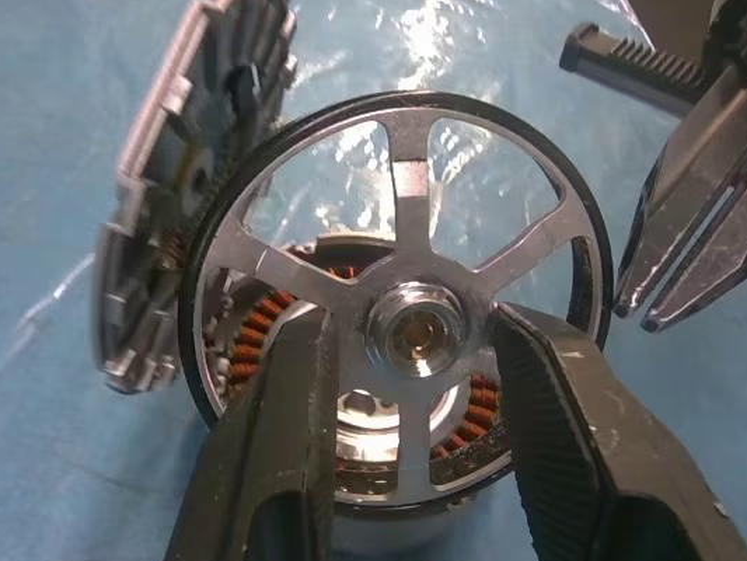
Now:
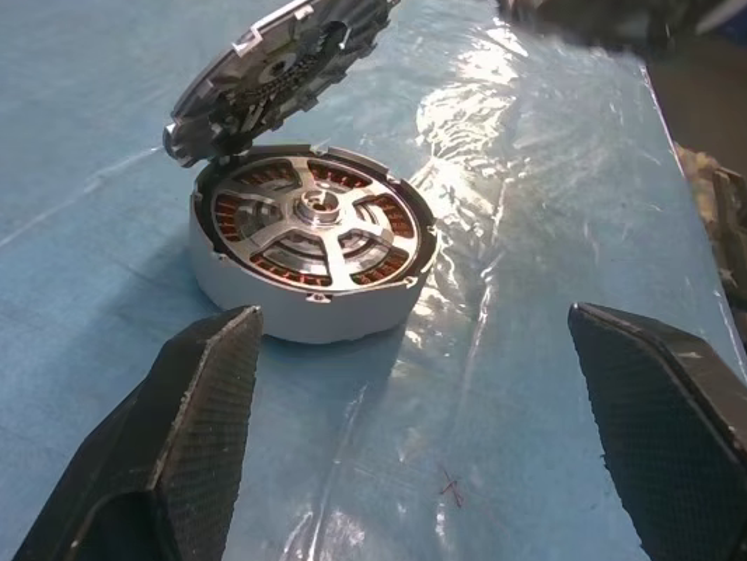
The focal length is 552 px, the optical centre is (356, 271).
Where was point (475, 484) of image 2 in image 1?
out of view
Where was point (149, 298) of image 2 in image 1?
[131, 519]
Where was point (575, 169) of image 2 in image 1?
[600, 163]
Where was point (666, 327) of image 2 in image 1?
on the gripper
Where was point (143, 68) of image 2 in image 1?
[60, 126]
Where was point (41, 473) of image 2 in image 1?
out of view
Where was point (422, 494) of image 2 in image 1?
out of view
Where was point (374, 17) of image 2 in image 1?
moved
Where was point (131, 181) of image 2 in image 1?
[72, 318]
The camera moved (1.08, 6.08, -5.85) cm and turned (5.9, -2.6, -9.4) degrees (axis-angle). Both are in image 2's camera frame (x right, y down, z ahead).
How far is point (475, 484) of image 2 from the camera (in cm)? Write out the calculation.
Same point in image 1: out of view, so can't triangulate
Estimated depth ≈ 16.9 cm
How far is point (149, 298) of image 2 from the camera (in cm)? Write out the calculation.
Same point in image 1: (131, 519)
Lens distortion: small
Without the rotation = (131, 519) rotated by (-5.9, 2.6, 9.4) degrees = (106, 545)
Parallax in y = 545 − 298 = 247 px
Pixels from centre = 545 − 271 = 274 px
Depth = (focal length × move down − pixels from centre × move ahead) / parallax = (552 × 6.08 − 274 × (-5.85)) / 247 = (3356.16 − (-1602.9)) / 247 = 4959.06 / 247 = 20.1 cm
